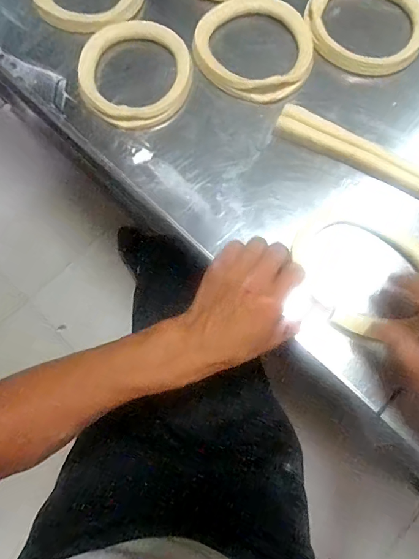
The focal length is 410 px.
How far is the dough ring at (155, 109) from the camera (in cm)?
46.6
